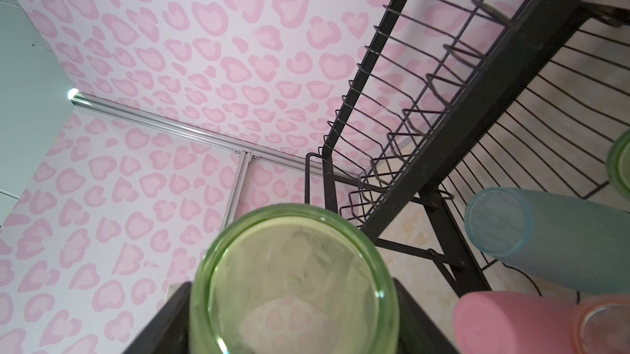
Where's the translucent yellow-green cup relative to you, gripper frame, all three ways?
right 0.2 cm, up 2.0 cm, back 0.8 cm
